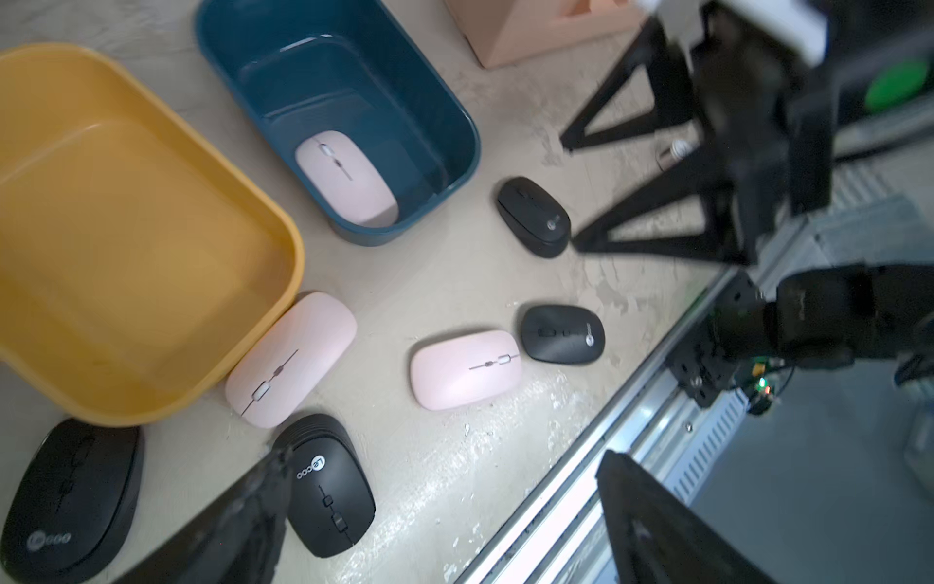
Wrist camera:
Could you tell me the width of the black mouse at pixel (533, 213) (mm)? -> 58 mm
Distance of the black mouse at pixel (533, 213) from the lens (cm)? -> 35.4 cm
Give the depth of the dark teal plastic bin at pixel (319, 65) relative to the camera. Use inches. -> 13.6 in
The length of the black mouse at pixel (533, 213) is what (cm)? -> 9.4 cm
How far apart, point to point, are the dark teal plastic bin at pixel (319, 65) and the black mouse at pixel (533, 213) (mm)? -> 270 mm
